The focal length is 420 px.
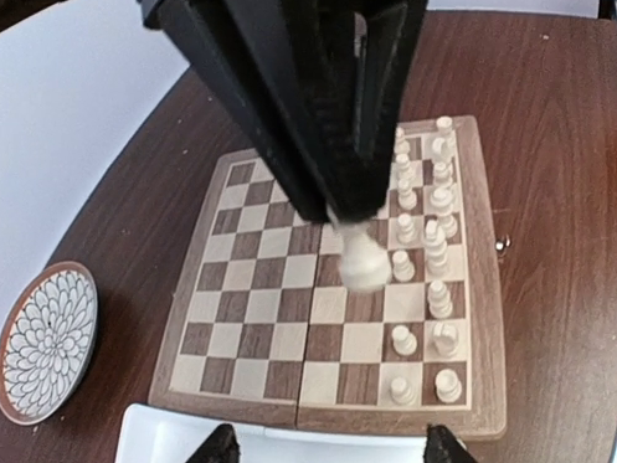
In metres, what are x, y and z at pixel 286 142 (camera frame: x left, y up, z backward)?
(0.006, 0.023, -0.104)

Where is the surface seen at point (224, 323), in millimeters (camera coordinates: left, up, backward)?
(72, -78, -345)

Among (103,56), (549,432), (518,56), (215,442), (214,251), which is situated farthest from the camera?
(103,56)

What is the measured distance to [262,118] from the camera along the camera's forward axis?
10.2 cm

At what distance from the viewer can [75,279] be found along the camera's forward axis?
461 millimetres

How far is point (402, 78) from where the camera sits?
105 mm

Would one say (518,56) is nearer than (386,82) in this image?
No

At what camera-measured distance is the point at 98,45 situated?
58.4cm

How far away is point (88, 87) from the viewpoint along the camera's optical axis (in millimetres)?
590

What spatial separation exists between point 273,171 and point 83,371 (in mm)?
391

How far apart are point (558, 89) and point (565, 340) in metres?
0.279

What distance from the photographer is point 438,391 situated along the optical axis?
24.9 cm

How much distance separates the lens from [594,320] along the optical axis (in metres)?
0.254

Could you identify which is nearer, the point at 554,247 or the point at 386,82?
the point at 386,82

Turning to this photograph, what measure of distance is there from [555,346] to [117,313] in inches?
17.00

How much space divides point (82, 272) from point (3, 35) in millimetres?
369

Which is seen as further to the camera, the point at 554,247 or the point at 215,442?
the point at 554,247

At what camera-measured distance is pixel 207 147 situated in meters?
0.540

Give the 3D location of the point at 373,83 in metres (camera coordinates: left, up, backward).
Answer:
(-0.017, 0.039, -0.104)

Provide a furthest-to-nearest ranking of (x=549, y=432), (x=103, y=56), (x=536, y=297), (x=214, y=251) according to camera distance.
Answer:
(x=103, y=56) → (x=214, y=251) → (x=536, y=297) → (x=549, y=432)

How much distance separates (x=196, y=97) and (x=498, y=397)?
0.595 metres

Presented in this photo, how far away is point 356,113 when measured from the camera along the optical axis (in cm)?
10.5

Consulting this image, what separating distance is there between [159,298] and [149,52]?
48.2 centimetres
